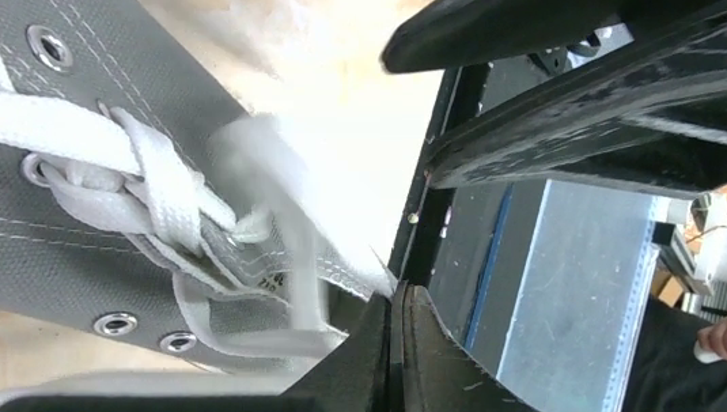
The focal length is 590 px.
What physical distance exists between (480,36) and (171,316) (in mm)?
93

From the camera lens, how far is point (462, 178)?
11.5 cm

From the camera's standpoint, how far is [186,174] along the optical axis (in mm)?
112

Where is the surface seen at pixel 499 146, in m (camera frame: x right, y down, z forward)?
(0.025, -0.011, 0.105)

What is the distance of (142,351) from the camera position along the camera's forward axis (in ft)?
0.618

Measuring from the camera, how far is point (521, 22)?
0.124 metres

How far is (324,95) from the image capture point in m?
0.238

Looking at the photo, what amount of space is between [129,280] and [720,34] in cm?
12.3

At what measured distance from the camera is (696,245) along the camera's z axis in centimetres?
95.3

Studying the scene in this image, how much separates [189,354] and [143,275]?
28 mm

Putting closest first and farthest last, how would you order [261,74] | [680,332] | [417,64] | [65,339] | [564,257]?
1. [417,64]
2. [65,339]
3. [261,74]
4. [564,257]
5. [680,332]

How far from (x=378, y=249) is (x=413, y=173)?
44 mm

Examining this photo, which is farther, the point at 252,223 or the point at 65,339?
the point at 65,339

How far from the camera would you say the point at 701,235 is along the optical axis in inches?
37.55

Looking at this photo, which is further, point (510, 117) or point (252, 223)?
point (252, 223)

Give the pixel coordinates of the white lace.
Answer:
[267, 173]

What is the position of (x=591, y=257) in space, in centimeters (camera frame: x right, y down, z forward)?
(21.8, 4.9, 54.5)

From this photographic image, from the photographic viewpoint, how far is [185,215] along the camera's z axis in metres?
0.111
